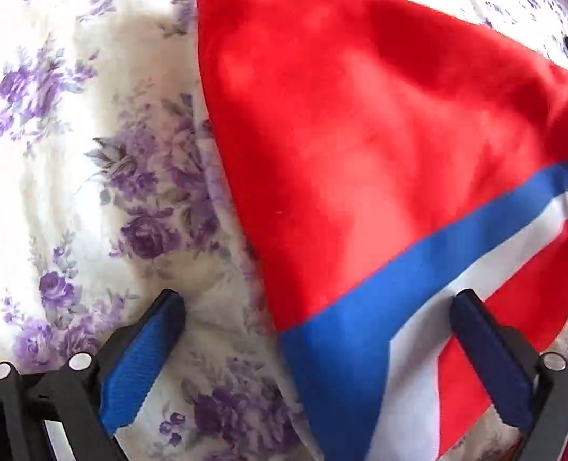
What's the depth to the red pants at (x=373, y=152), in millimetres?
Approximately 98 millimetres.
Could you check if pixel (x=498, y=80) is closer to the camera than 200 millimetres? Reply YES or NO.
YES
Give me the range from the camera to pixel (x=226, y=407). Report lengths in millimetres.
Around 102 millimetres.
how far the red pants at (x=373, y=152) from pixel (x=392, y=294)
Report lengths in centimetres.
Somewhere around 5 centimetres.
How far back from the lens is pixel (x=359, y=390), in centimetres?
It's 9 centimetres away.
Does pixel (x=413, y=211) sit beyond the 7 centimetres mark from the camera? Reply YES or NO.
YES
